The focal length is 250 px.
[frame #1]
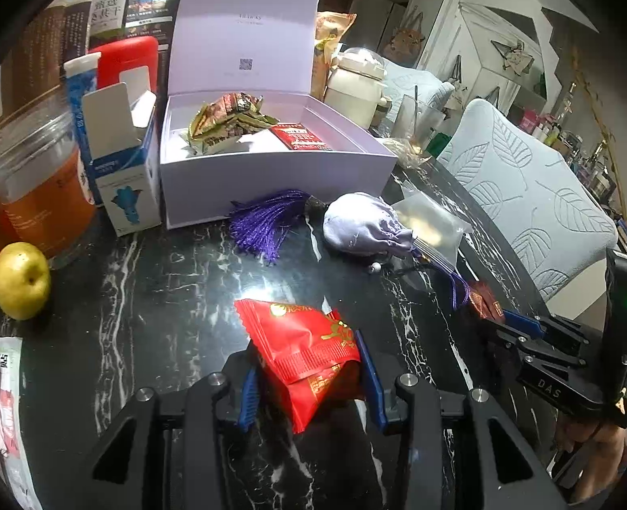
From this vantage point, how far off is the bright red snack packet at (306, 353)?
The bright red snack packet at (306, 353) sits about 79 millimetres away.
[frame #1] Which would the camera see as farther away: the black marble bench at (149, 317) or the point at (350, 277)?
The point at (350, 277) is more distant.
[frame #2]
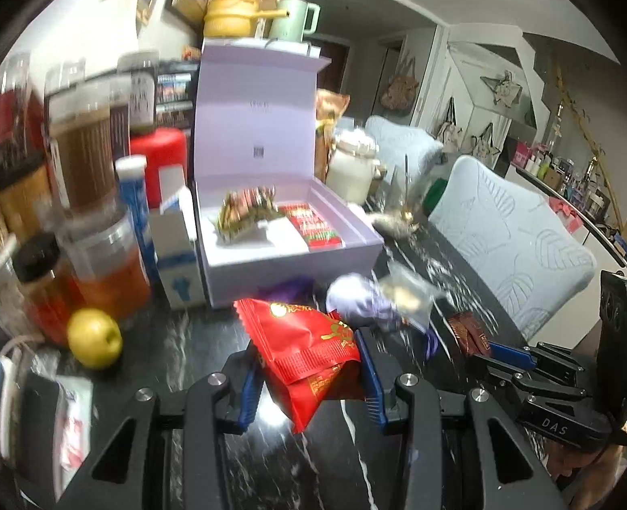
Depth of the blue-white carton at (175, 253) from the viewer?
Approximately 198 millimetres.
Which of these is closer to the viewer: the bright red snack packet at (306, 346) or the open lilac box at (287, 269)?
The bright red snack packet is nearer the lens.
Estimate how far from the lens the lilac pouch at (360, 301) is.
The lilac pouch at (360, 301) sits about 258 millimetres away.
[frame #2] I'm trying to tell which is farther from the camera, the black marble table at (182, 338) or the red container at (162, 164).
the red container
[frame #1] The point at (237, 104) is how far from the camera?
Estimated at 218 millimetres.
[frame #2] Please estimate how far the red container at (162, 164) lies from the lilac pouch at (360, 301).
It's about 279 millimetres.
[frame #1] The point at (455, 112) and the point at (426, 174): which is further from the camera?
The point at (455, 112), I'd say.
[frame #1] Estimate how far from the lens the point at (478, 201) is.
About 438 millimetres.
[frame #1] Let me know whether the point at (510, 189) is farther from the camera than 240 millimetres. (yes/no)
Yes.
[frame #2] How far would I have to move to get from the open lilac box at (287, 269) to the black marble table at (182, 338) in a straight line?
Around 134 millimetres.
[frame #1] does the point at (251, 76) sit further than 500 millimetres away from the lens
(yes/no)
No.
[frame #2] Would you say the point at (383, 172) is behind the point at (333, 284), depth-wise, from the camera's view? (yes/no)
Yes.
